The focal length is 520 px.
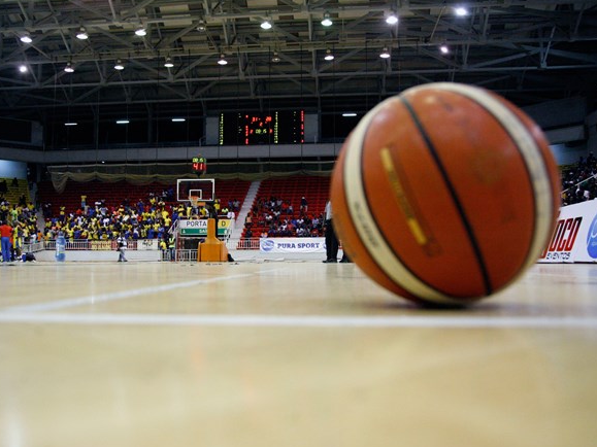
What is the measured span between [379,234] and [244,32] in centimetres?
1711

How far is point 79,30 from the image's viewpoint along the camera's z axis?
642 inches

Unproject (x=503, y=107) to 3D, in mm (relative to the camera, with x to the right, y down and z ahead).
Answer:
(651, -369, 1700)

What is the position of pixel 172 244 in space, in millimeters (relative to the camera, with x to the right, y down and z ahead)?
(-4399, 737, 18123)

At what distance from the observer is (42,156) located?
2586 cm

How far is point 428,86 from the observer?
6.22ft

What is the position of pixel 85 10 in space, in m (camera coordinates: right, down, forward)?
(-6.34, -6.33, 15.24)

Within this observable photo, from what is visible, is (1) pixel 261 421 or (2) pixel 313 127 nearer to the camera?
(1) pixel 261 421

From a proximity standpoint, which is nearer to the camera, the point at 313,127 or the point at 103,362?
the point at 103,362

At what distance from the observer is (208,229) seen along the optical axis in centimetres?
1188

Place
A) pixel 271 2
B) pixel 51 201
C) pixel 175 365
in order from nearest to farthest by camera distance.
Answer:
pixel 175 365
pixel 271 2
pixel 51 201

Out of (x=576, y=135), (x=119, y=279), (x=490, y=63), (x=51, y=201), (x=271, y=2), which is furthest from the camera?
(x=51, y=201)

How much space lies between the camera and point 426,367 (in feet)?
2.77

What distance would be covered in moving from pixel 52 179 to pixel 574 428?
89.2 ft

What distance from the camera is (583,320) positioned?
1.42m

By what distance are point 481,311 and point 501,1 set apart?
1343 centimetres

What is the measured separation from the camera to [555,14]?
48.5 feet

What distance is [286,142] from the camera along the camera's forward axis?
920 inches

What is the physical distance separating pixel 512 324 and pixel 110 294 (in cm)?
168

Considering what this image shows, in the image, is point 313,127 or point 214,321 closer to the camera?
point 214,321

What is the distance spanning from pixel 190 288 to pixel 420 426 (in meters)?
2.23

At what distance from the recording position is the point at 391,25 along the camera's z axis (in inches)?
650

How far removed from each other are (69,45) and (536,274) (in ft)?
57.9
